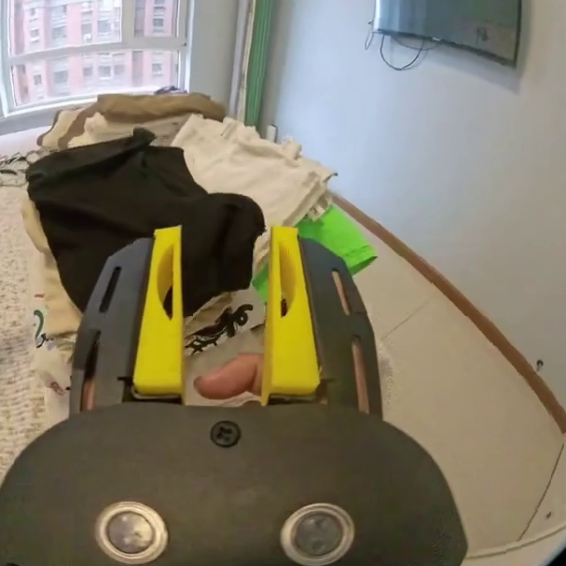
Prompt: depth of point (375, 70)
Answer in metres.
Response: 1.55 metres

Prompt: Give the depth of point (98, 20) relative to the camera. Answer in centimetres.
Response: 141 centimetres

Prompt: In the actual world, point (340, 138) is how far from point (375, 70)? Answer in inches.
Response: 27 inches

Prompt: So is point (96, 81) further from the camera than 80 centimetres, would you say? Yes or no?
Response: yes

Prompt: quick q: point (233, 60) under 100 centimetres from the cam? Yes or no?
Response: no

